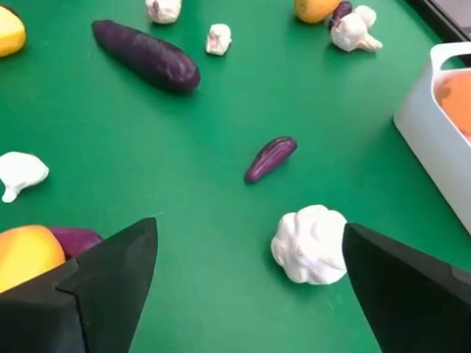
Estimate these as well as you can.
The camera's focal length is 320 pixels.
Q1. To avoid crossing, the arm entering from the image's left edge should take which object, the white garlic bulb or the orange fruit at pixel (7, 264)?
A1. the orange fruit

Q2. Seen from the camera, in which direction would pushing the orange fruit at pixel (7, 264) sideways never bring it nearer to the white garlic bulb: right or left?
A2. left

